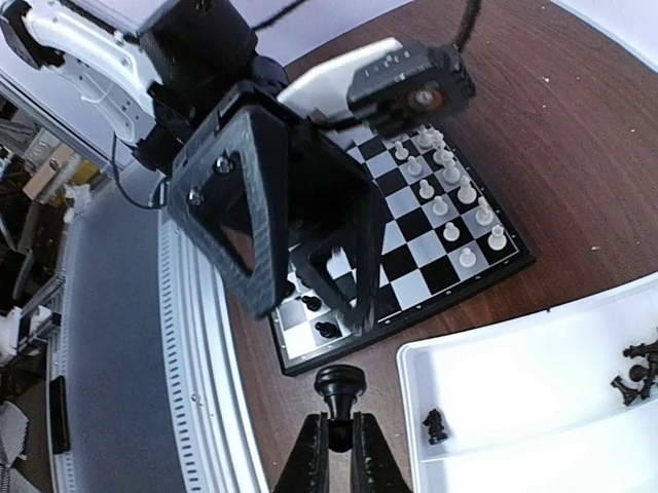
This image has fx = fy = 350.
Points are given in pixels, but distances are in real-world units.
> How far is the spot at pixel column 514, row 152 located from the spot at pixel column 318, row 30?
approximately 471 millimeters
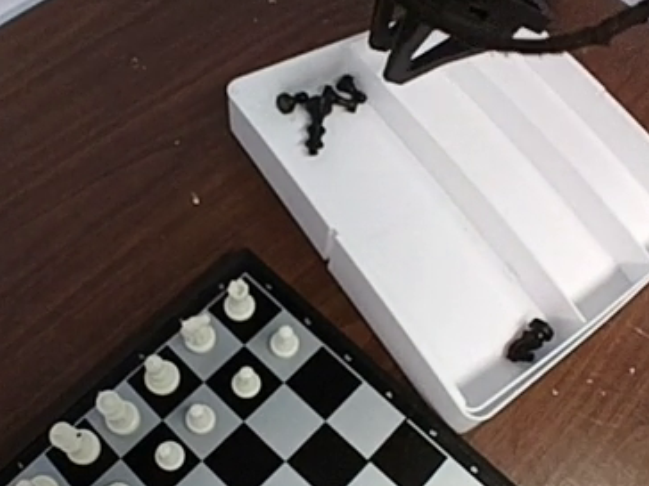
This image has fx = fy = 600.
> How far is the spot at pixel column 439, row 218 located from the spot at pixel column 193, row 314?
approximately 177 millimeters
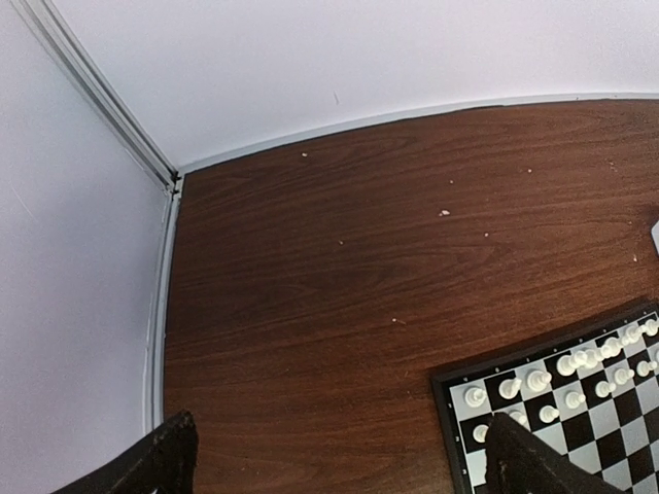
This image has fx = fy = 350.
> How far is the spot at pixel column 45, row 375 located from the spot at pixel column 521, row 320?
approximately 480 millimeters
